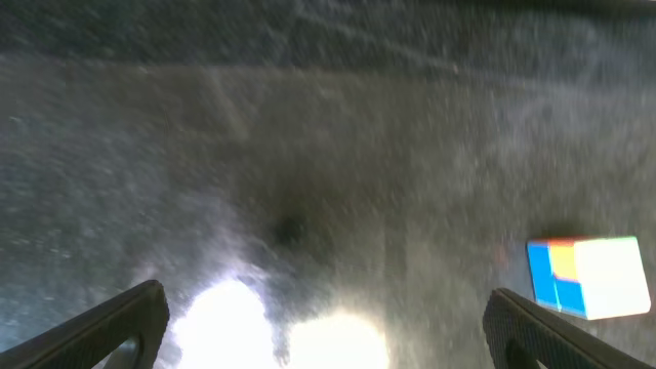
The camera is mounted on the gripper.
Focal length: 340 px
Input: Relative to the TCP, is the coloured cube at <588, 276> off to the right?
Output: Yes
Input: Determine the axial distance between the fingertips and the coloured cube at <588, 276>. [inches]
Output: 4.4
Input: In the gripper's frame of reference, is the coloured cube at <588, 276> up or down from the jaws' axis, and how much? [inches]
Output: down: 3.6
